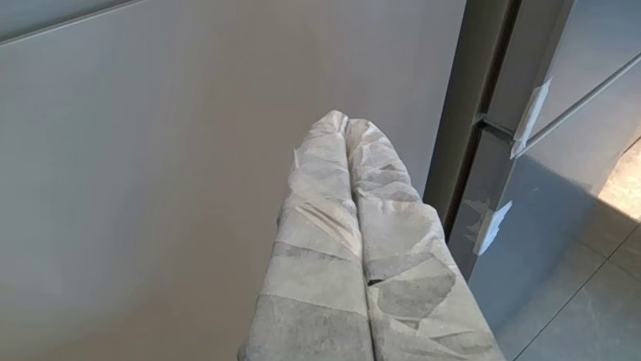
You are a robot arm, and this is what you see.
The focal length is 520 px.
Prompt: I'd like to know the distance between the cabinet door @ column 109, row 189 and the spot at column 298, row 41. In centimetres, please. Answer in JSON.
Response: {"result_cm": 16.3}

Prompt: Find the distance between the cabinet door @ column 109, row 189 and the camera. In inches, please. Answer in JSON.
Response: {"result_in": 12.7}

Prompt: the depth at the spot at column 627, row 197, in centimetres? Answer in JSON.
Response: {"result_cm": 162.8}

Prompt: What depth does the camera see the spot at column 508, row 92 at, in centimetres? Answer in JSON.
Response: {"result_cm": 56.7}

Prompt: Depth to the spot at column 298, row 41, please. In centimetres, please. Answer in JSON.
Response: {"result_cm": 36.6}

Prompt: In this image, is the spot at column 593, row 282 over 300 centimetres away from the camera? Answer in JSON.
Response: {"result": false}

